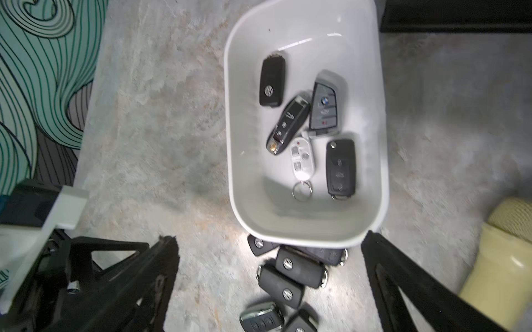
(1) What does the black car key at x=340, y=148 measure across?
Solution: about 32 millimeters
